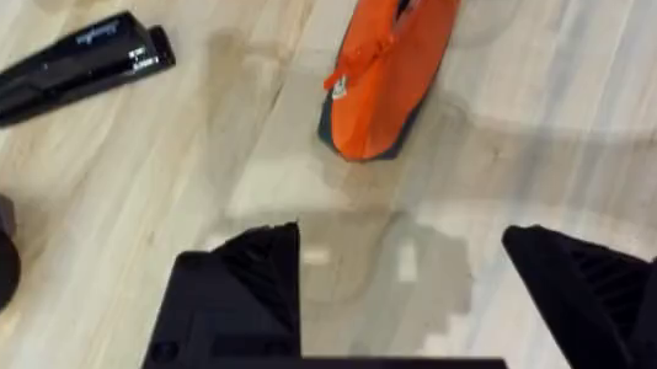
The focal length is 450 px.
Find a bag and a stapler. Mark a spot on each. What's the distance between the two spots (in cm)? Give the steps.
Bag: pixel (390, 54), depth ~ 32.3 cm
Stapler: pixel (76, 64), depth ~ 39.0 cm
Offset across the image ~ 26.0 cm
Depth offset = 39.0 - 32.3 = 6.7 cm
Distance = sqrt(offset across the image**2 + depth offset**2) = sqrt(26.0**2 + 6.7**2) = 26.8 cm
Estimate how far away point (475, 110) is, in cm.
41.6
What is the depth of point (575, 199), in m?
0.401
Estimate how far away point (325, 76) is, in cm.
42.6
